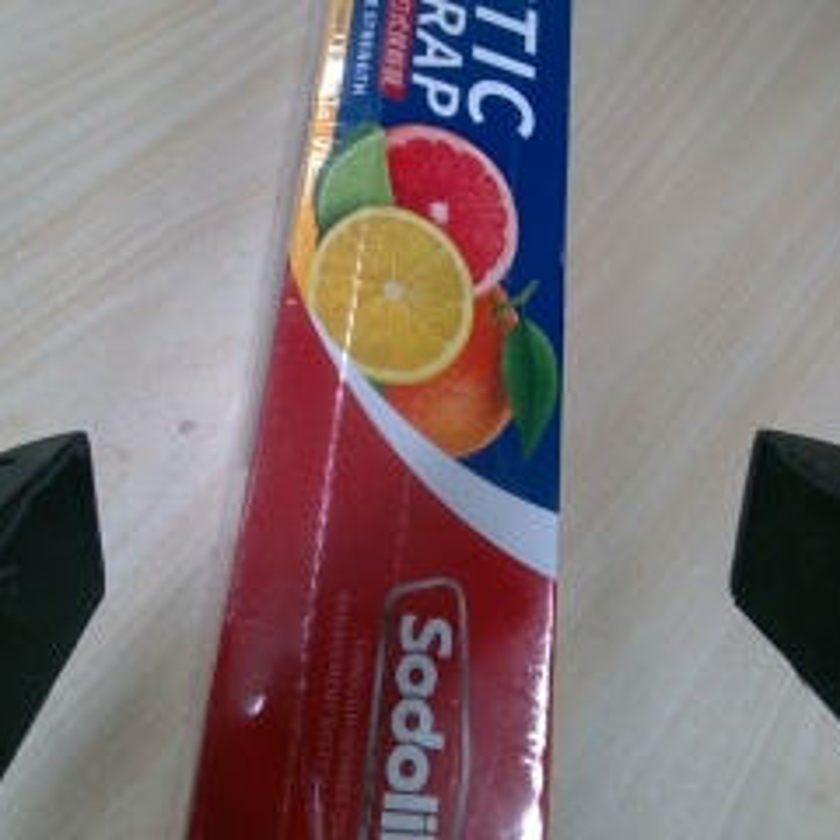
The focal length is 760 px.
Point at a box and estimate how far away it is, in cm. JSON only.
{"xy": [376, 729], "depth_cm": 10.2}
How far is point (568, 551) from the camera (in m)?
0.17
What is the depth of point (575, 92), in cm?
21.8
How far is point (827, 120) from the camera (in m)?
0.24
